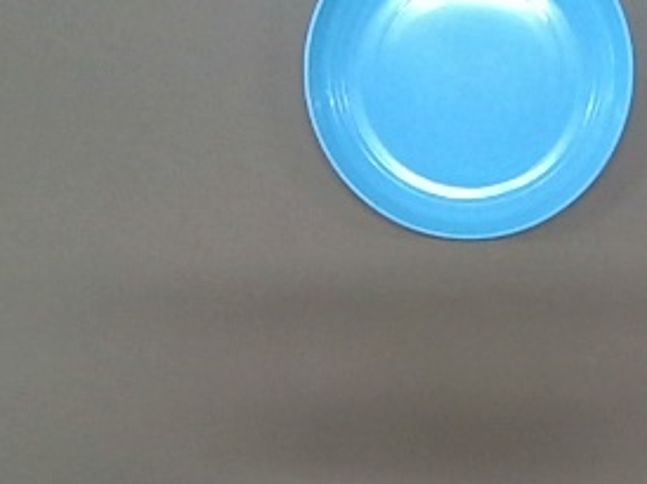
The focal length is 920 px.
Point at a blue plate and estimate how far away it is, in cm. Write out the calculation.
Pixel: (468, 72)
Opposite edges: (303, 72), (634, 72)
Apparent span = 634 - 303 = 331 px
Real span ≈ 19.9 cm
Distance from the camera = focal length · real span / apparent span = 920 · 19.9 / 331 = 55.3 cm
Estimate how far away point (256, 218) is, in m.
0.593
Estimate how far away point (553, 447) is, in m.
0.634
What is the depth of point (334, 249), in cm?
59.8
